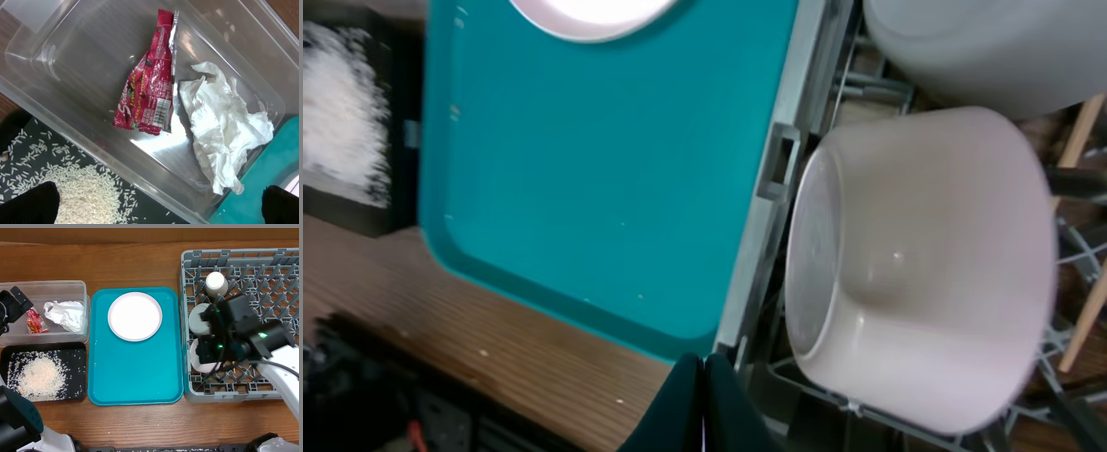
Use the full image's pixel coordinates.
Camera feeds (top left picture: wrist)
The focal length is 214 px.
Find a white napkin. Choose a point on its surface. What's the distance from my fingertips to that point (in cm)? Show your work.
Where the fingertips would meet: at (160, 193), depth ≈ 9.5 cm
White napkin: at (223, 133), depth ≈ 25.8 cm
Forward = object depth − fingertip depth = 25.8 − 9.5 = 16.3 cm
Right of the fingertips ≈ 7.4 cm
Down from the fingertips ≈ -1.5 cm
Distance = √(forward² + right² + down²) = √(16.3² + 7.4² + (-1.5)²) = 18.0 cm
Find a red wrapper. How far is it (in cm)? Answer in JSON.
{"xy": [146, 91], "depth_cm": 24.9}
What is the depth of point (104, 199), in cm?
27.1
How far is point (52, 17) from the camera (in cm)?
23.0
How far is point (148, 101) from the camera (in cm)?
25.2
